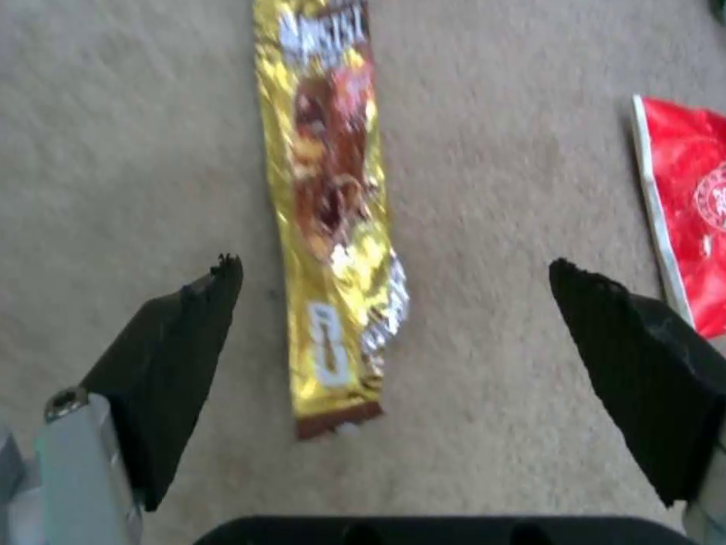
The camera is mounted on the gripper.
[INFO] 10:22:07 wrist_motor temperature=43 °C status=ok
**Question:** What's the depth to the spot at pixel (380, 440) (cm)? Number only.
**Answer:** 20.1

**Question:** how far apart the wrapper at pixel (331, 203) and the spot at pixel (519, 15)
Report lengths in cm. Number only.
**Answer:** 22.9

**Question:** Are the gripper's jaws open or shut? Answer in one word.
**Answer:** Open

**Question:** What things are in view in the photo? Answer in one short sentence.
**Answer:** A gold snack wrapper, part of a red packet and two black gripper fingers are in view.

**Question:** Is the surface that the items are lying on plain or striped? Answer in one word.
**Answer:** Plain

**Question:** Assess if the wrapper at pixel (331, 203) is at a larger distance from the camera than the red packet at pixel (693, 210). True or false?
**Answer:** false

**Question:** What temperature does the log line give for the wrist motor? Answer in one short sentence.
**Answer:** The wrist motor temperature is 43 °C.

